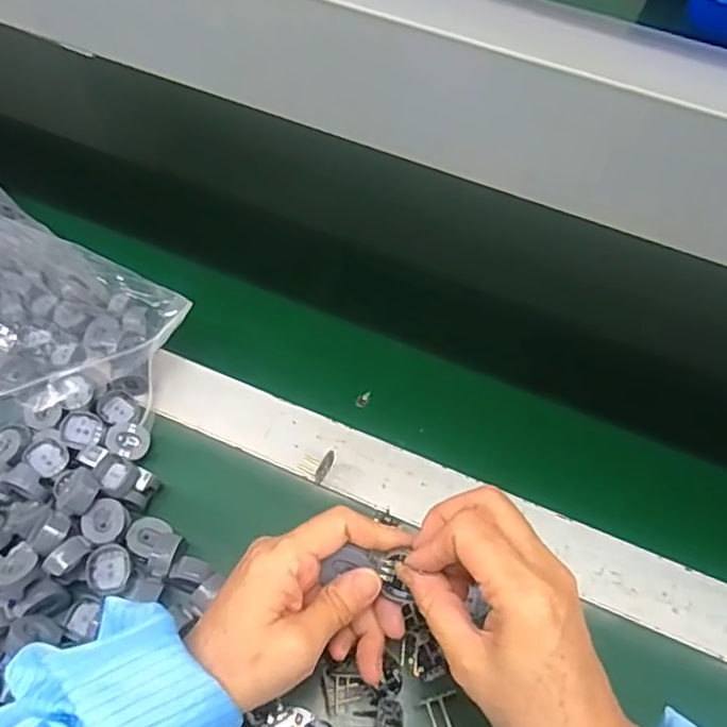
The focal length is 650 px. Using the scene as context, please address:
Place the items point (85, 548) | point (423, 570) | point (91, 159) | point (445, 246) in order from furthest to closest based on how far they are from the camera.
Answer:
point (91, 159)
point (445, 246)
point (85, 548)
point (423, 570)

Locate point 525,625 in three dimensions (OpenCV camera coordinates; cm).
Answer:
(6.8, 11.1, 27.6)

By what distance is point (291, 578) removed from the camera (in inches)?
12.33

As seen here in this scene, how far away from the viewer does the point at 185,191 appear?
1597 mm

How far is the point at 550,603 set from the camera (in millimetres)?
278

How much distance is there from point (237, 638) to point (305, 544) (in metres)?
0.052

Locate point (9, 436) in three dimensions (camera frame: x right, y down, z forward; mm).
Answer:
(-239, 49, 439)

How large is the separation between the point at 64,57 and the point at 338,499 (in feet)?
5.674

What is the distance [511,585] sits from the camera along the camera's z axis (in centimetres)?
28.3

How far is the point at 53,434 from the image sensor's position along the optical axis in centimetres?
44.7

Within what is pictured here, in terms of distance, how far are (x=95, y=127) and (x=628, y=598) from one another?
6.228 ft

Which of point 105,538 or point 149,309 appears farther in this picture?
point 149,309

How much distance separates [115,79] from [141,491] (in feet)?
5.365

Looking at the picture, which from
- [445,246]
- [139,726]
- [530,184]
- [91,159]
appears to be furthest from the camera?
[91,159]

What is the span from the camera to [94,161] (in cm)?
139.8

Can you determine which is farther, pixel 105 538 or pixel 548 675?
pixel 105 538

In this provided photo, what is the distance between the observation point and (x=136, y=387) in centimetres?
47.8

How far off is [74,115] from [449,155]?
1.318m

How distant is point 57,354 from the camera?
19.41 inches

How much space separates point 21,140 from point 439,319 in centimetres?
90.1

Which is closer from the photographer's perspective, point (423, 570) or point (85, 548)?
point (423, 570)

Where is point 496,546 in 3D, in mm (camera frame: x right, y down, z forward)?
(60, 82, 292)

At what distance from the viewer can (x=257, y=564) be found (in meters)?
0.313
